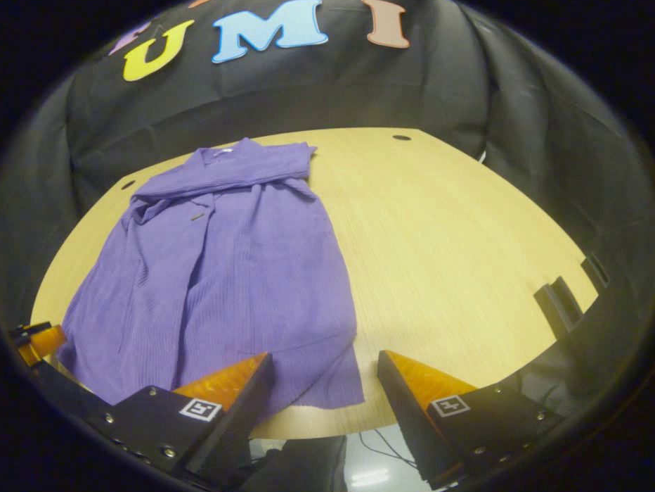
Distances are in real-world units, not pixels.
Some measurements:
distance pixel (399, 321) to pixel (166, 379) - 20.4 centimeters
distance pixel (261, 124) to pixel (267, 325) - 66.8 centimeters
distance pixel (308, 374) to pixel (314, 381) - 0.8 centimeters
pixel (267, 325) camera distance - 16.9 centimeters
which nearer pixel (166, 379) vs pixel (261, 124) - Pixel (166, 379)
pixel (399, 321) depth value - 17.5 centimeters
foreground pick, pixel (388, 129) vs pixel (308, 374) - Pixel (308, 374)
